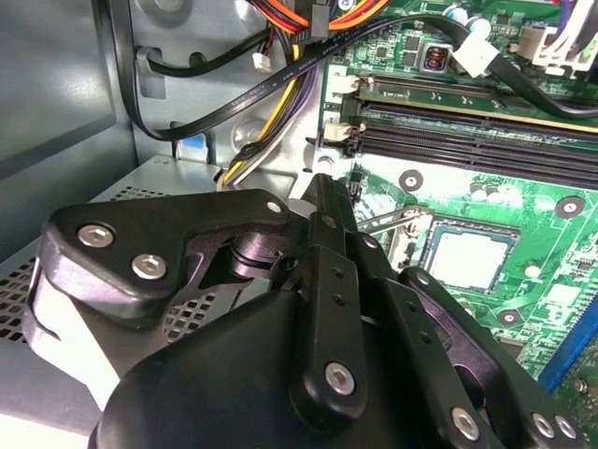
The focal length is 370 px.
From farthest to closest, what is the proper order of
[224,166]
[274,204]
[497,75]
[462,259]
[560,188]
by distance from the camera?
1. [224,166]
2. [462,259]
3. [560,188]
4. [497,75]
5. [274,204]

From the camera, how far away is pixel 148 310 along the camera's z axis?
67mm

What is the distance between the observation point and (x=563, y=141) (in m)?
0.160

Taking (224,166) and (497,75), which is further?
(224,166)

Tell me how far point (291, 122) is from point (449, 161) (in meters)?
0.076

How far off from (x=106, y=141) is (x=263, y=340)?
0.169m

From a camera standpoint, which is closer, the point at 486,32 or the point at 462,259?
the point at 486,32

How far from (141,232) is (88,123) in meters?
0.134

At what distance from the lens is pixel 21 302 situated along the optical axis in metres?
0.115

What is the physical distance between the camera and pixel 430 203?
7.42 inches

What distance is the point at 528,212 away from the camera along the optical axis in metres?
0.180

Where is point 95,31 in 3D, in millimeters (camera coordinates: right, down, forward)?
(-95, -90, 172)

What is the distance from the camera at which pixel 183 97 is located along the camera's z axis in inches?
7.74

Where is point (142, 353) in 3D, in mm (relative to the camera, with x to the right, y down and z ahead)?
(-28, 23, 65)

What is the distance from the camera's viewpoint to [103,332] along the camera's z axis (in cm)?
6.5

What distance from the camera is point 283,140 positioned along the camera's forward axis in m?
0.197

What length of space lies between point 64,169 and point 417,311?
16.6 centimetres

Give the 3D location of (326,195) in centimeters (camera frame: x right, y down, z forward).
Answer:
(1.1, -1.0, 14.6)

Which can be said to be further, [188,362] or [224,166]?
[224,166]

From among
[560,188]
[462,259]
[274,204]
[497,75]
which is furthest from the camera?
[462,259]

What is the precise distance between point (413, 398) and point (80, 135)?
0.594 feet

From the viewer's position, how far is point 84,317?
65 mm

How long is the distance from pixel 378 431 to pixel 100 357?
50 mm
